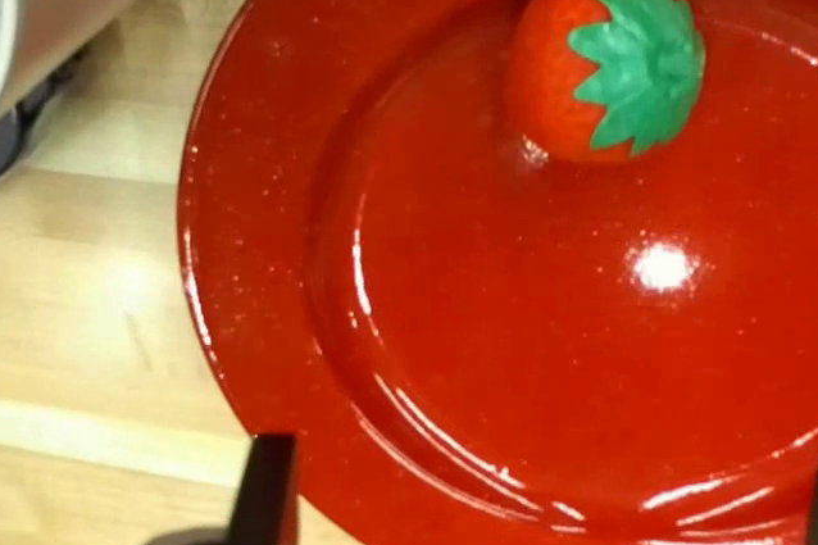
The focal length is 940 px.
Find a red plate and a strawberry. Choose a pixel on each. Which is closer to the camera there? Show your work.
Red plate: at (564, 346), depth ≈ 28.1 cm
Strawberry: at (604, 77), depth ≈ 19.6 cm
Depths: 19.6 < 28.1
Answer: strawberry
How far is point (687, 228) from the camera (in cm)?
25.5
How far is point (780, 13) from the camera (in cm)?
21.8
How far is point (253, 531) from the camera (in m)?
0.124
